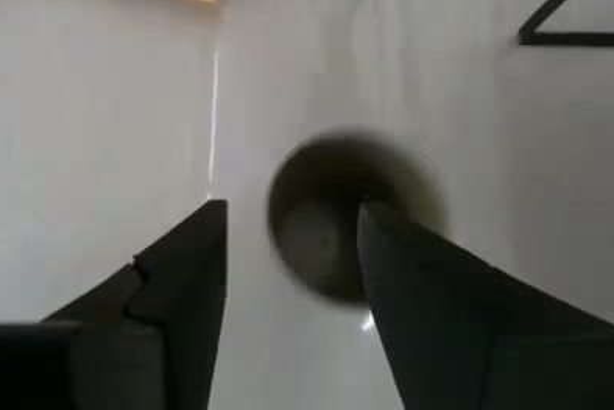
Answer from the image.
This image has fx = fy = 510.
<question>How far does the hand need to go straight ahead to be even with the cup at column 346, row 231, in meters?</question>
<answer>0.195 m</answer>
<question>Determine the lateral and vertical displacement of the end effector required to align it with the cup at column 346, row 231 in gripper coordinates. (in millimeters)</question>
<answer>right by 54 mm / down by 119 mm</answer>
